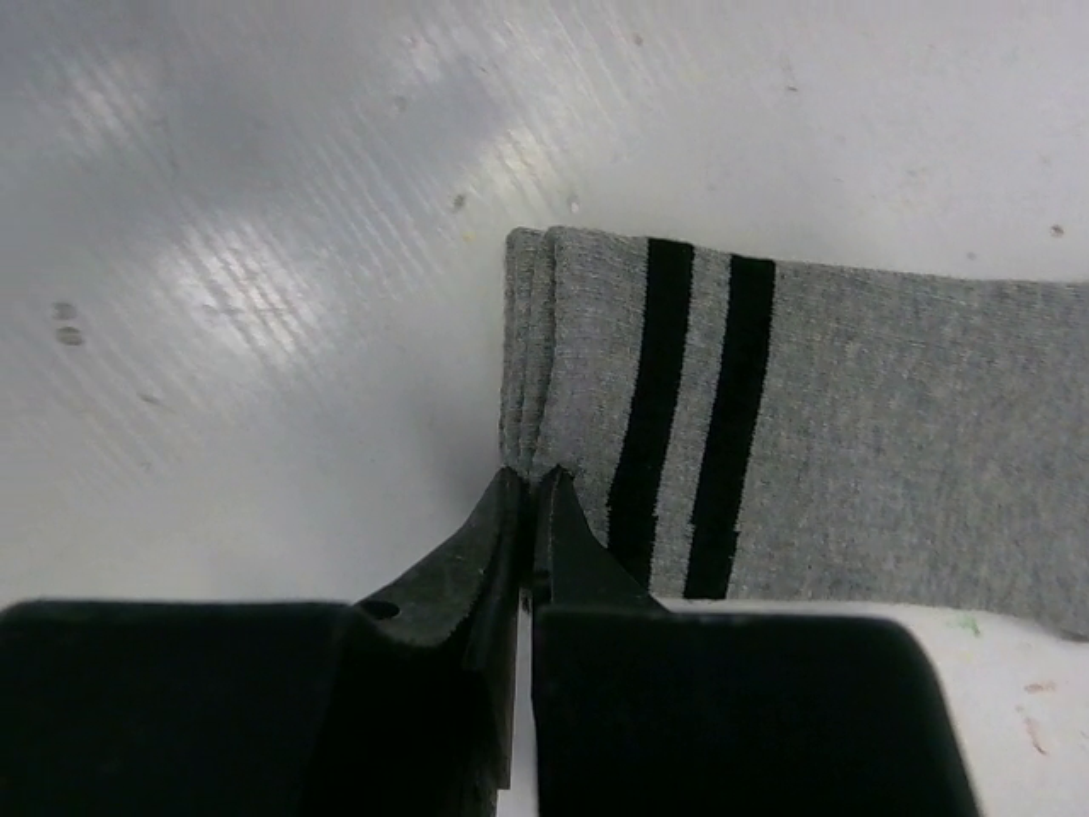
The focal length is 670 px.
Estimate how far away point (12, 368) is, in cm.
13.5
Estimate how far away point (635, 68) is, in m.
0.141
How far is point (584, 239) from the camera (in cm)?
14.1
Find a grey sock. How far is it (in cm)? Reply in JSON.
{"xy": [785, 433], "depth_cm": 15.5}
